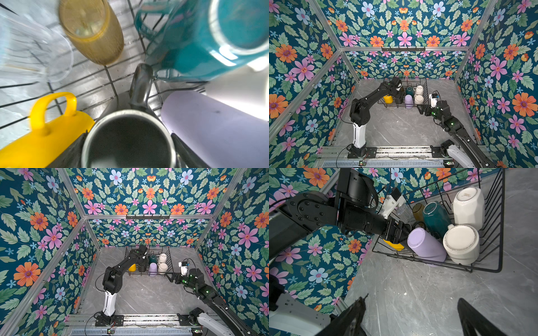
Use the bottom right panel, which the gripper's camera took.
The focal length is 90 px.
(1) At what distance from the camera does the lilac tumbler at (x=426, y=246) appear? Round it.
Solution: Maybe 25 cm.
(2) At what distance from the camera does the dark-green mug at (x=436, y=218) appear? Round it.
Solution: Maybe 29 cm.
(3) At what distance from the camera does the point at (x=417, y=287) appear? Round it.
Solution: Maybe 36 cm.
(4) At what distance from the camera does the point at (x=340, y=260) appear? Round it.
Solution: Maybe 72 cm.
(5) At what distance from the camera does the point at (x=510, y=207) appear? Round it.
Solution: Maybe 27 cm.
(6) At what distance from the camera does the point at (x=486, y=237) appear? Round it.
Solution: Maybe 28 cm.
